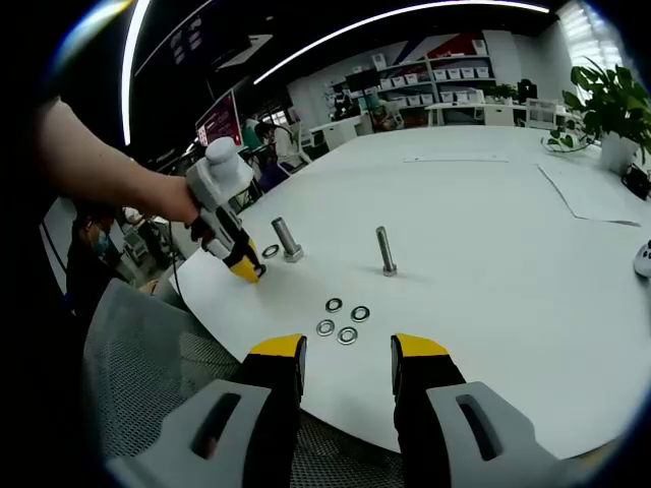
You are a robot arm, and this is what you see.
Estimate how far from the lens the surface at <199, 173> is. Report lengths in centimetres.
21 centimetres
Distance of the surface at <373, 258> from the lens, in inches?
11 inches
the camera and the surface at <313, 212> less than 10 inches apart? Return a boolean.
False
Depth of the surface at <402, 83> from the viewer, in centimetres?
401 centimetres
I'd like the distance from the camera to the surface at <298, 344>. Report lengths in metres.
0.10 metres
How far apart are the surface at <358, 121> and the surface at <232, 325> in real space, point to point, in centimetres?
419 centimetres
